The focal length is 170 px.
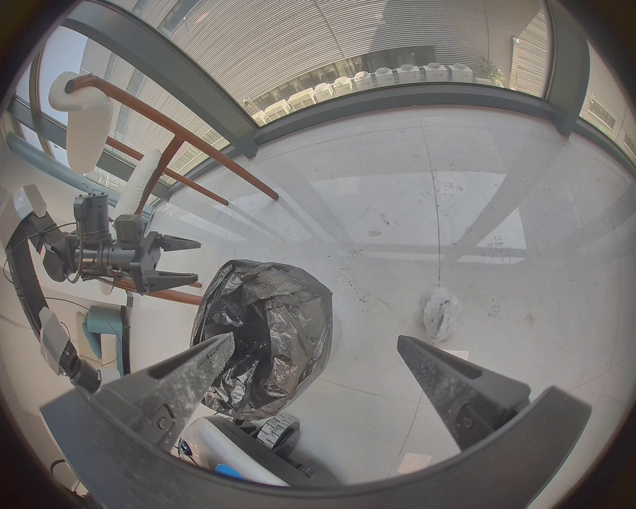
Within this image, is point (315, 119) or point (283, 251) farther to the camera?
point (315, 119)

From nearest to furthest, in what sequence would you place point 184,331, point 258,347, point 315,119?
point 258,347, point 315,119, point 184,331

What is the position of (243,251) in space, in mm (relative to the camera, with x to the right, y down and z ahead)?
(-284, -17, 642)

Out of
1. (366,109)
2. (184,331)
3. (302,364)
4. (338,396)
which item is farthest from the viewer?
(184,331)

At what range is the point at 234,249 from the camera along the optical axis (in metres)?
0.670

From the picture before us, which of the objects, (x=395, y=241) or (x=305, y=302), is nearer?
(x=305, y=302)

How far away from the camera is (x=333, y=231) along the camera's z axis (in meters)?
0.487

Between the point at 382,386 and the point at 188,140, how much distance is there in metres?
0.763

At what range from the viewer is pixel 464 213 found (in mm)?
336

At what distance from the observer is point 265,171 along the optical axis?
72.1cm

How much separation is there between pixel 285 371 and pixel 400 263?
0.333 m

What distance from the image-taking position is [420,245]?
0.374 metres

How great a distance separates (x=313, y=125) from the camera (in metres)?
0.663

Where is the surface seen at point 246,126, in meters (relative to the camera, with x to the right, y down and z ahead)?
(-0.361, -0.660, 0.721)

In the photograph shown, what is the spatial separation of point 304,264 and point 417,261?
303 millimetres

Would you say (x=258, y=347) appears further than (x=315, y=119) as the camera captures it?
No

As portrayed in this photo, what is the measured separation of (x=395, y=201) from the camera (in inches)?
16.77

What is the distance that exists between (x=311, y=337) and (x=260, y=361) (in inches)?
5.49

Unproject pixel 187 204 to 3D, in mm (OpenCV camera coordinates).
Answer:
(-978, -388, 1096)

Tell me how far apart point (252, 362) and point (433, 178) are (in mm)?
602

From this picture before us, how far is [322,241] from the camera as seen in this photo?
49.5cm

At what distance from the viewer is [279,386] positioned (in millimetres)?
183

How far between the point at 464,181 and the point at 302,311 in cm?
51.2
